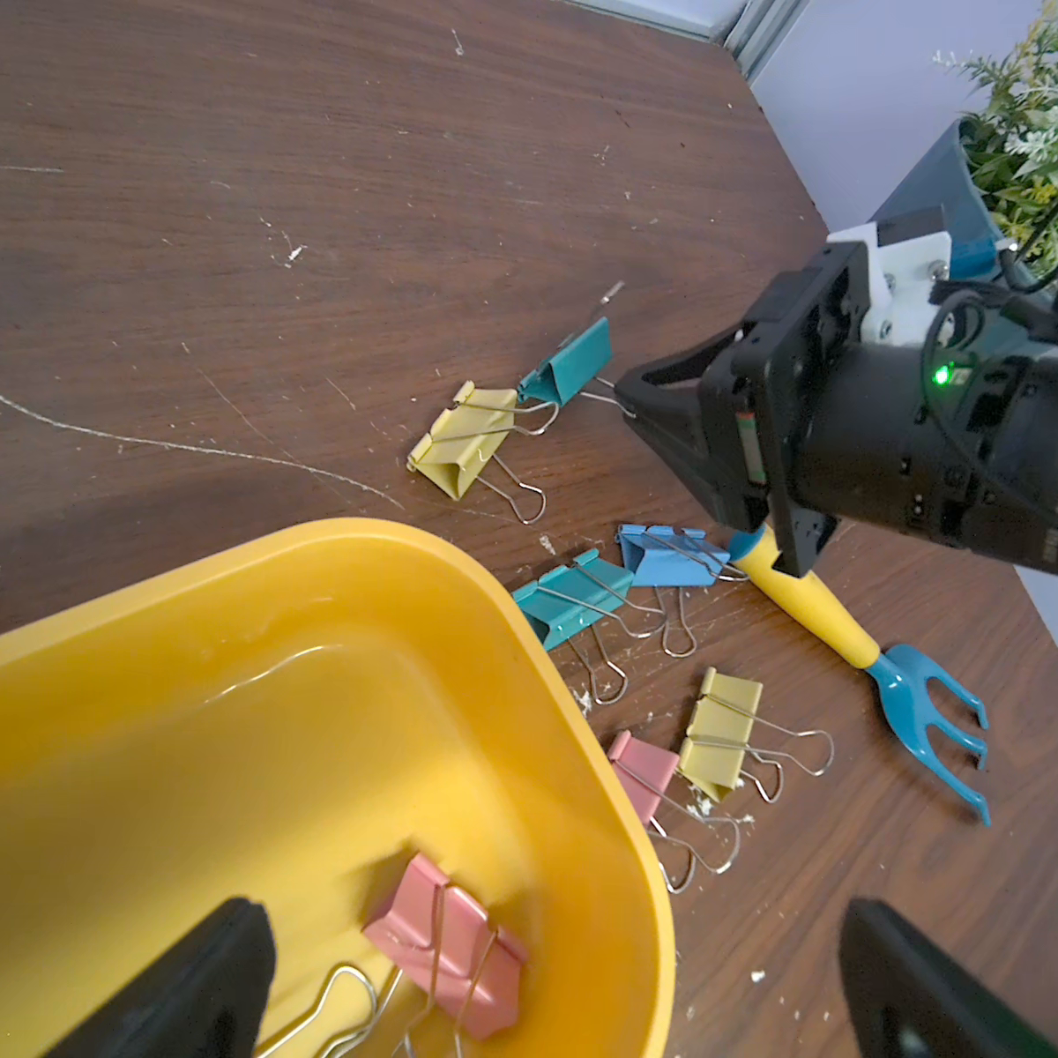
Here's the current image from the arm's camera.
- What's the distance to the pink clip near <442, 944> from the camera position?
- The distance from the camera to the pink clip near <442, 944> is 18.5 centimetres.
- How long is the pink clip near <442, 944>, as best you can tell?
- Measured end to end, the pink clip near <442, 944> is approximately 5.3 centimetres.
